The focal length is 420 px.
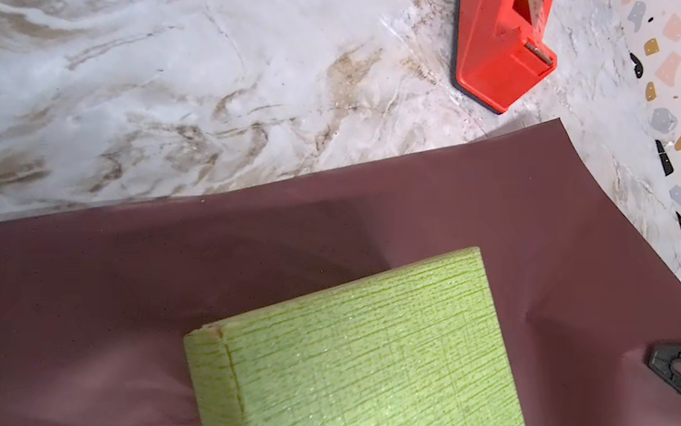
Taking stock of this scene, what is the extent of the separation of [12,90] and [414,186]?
0.21 metres

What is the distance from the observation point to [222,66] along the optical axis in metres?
0.25

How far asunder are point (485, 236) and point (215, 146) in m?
0.20

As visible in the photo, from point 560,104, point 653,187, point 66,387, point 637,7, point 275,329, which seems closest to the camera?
point 275,329

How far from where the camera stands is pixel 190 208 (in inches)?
8.73

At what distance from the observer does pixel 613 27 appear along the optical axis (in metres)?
0.54

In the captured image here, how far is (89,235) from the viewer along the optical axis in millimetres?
200

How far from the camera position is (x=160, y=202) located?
0.22 metres

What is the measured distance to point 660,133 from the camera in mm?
584

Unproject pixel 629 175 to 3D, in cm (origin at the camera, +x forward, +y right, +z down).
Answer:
(47.2, 36.2, -4.4)

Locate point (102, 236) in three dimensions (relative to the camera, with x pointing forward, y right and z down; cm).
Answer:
(20.2, -10.1, 1.0)

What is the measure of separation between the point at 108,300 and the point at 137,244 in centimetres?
2.5

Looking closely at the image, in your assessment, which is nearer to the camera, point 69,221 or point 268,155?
point 69,221

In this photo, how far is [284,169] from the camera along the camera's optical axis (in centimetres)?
25.1

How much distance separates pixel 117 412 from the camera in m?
0.19

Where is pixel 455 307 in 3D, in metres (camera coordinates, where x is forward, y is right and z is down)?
(0.189, 0.055, 0.042)

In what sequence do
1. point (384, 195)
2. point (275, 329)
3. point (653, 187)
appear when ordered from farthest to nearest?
point (653, 187)
point (384, 195)
point (275, 329)

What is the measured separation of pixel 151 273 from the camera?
0.21 meters

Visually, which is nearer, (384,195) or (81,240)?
(81,240)

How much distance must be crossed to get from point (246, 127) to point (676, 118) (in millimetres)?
651

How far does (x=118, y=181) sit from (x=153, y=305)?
55mm

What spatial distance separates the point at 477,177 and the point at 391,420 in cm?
21.8
